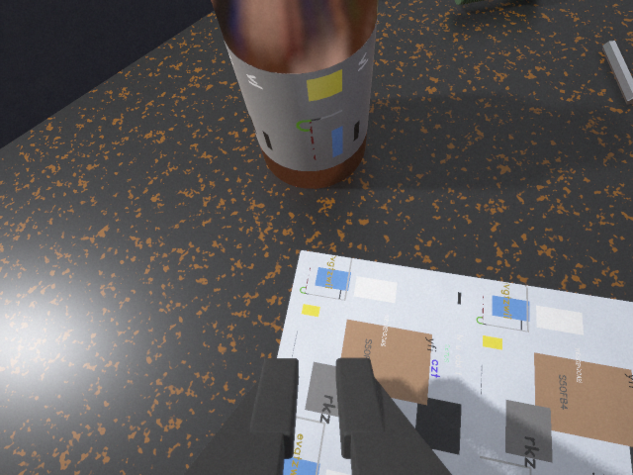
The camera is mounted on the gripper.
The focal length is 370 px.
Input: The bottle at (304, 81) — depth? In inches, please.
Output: Approximately 4.5 inches.
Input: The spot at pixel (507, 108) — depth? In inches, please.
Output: Approximately 7.3 inches.
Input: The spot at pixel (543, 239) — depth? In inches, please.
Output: Approximately 6.2 inches.
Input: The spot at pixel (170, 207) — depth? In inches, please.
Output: Approximately 6.9 inches.
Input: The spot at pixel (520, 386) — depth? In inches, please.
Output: Approximately 4.9 inches.
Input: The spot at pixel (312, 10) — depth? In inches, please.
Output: Approximately 3.8 inches.
